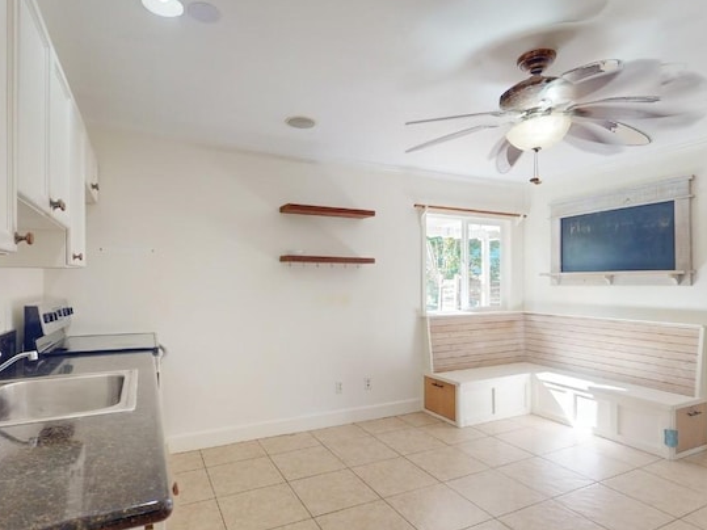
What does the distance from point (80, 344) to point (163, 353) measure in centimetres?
50

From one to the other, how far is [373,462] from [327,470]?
0.36 meters

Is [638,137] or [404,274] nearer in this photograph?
[638,137]

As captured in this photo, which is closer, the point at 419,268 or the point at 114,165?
the point at 114,165

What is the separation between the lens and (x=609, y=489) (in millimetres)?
2680

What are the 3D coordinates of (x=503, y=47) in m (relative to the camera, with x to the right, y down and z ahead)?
(0.73, -1.06, 2.09)

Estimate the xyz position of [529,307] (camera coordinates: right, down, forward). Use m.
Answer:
(2.06, 0.51, 4.90)

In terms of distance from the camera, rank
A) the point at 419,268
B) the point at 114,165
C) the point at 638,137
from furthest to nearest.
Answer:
the point at 419,268 > the point at 114,165 > the point at 638,137

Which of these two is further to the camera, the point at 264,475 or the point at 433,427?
the point at 433,427

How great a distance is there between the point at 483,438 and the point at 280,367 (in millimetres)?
1860

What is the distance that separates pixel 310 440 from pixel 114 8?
10.4 ft

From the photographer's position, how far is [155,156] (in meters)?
3.20

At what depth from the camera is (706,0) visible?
5.90ft

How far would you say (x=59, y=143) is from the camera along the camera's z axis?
1.69 meters

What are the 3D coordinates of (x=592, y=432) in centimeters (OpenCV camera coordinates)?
(208, 147, 362)

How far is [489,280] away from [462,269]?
0.43 meters

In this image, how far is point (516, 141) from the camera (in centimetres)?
228

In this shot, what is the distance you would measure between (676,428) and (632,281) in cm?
133

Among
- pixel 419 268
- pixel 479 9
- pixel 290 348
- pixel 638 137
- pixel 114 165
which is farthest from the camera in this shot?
pixel 419 268

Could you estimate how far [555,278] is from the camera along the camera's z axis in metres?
4.59

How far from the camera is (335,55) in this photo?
2.15m

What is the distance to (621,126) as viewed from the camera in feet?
7.68

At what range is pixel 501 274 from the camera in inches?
195
